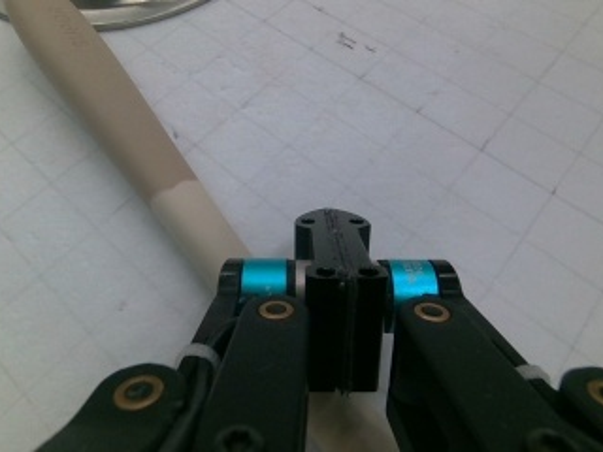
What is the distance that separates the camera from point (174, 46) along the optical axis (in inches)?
6.05

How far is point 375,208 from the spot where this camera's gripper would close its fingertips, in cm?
2.2

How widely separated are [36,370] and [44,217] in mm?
45

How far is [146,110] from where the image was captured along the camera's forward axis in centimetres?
12.0

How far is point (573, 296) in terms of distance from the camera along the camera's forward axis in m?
0.111

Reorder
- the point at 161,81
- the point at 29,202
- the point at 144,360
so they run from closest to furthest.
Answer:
the point at 144,360 < the point at 29,202 < the point at 161,81

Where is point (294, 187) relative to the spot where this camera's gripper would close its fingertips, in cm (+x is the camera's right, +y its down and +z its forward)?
(-0.8, -1.9, 1.2)

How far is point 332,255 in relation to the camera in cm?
7.7

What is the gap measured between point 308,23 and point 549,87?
0.090 metres

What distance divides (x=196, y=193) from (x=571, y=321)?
104 millimetres

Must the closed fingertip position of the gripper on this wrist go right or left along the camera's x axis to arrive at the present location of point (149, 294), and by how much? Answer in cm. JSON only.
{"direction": "left", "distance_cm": 4.8}

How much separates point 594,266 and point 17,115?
0.618 feet

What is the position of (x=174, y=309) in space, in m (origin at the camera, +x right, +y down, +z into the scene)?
(-0.034, 0.023, 0.109)

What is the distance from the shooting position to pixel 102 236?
0.118 meters

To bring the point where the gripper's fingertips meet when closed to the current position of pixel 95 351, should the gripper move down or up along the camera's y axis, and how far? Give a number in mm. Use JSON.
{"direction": "down", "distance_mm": 25}

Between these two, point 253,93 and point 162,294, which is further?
point 253,93

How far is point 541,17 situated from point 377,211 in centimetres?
11.1

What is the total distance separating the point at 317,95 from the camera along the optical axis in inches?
5.61

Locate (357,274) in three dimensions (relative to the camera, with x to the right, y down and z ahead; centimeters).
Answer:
(1.0, 0.8, 7.1)

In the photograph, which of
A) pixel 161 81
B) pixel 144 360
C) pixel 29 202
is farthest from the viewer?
pixel 161 81

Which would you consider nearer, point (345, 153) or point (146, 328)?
point (146, 328)

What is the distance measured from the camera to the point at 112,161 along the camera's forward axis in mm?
125

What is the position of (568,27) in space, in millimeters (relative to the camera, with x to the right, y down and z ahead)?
(101, -76, 158)

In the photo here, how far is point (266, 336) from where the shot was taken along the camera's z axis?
0.060 m

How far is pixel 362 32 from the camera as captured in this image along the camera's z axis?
6.16 inches
